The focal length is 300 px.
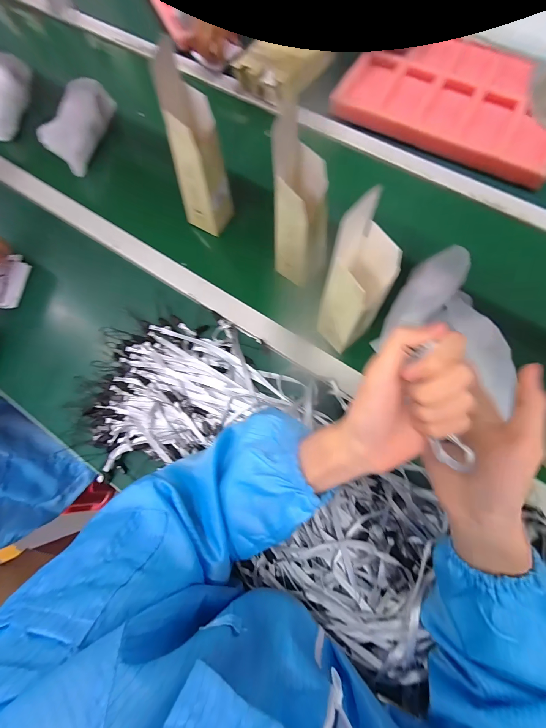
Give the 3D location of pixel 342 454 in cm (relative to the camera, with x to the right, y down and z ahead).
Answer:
(5.6, 7.3, 23.7)

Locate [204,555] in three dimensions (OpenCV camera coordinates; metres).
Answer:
(-0.067, 0.188, 0.292)

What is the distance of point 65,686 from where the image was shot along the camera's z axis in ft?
0.499

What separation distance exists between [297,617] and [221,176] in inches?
23.68

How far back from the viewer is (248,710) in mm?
167

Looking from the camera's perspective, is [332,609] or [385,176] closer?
[332,609]

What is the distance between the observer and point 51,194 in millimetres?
611

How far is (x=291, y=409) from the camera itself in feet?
1.386

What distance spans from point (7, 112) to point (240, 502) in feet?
3.209

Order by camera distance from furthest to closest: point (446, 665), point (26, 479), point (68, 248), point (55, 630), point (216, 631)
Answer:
point (26, 479)
point (68, 248)
point (446, 665)
point (216, 631)
point (55, 630)

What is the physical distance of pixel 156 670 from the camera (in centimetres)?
17.4

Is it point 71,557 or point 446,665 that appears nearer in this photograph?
point 71,557

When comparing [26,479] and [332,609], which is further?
[26,479]

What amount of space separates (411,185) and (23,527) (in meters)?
1.120

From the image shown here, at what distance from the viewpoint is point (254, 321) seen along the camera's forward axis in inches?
19.27

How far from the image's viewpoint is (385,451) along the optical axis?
22.5cm

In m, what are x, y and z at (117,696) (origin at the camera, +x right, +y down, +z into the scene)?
(-0.082, 0.175, 0.156)

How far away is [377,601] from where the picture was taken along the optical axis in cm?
35.0

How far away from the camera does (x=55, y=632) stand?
0.608 feet

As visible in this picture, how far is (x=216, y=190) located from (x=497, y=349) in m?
0.489

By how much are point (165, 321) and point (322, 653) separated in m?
0.475

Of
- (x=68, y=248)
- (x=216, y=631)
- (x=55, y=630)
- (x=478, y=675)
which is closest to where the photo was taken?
(x=55, y=630)

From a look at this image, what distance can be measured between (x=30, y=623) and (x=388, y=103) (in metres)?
0.917
